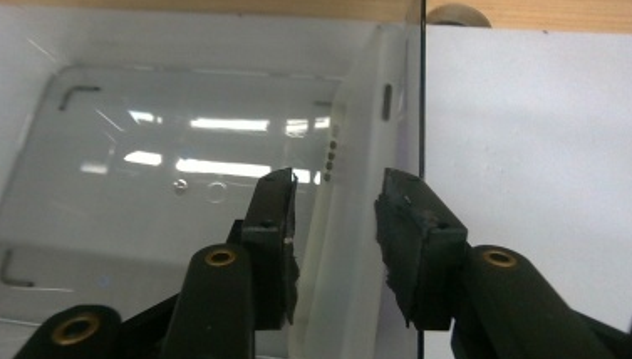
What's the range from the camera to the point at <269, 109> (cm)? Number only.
22.6

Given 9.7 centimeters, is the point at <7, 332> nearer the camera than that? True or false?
False

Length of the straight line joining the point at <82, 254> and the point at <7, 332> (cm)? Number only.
5.4

